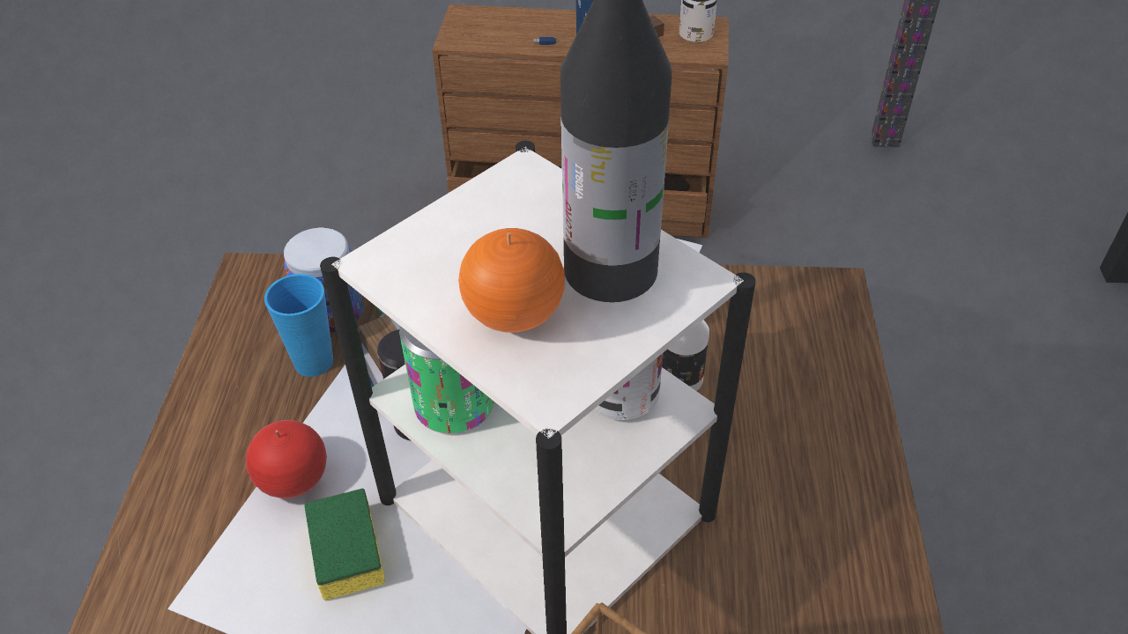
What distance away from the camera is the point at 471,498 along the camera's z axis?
3.518ft

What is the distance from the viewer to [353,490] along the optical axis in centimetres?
104.7

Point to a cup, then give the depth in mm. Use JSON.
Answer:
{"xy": [304, 326], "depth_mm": 1133}

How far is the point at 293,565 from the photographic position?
1030 mm

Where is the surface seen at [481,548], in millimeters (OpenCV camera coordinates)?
(-83, 234, 1031)

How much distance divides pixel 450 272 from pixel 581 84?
0.725ft

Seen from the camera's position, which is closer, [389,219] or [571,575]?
[571,575]

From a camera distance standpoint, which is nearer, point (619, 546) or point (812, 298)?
point (619, 546)

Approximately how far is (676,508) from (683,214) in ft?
4.095

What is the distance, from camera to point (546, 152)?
221.5 centimetres

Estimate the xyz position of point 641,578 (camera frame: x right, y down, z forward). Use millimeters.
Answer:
(77, 260, 1014)

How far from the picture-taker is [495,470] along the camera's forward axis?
0.895 m

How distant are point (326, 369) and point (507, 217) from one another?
0.432 metres

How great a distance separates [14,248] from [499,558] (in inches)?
72.67

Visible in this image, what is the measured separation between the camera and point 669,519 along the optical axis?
1.051 meters

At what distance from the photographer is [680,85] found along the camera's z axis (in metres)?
2.054

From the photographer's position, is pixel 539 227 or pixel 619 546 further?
pixel 619 546

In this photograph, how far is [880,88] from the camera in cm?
275.9
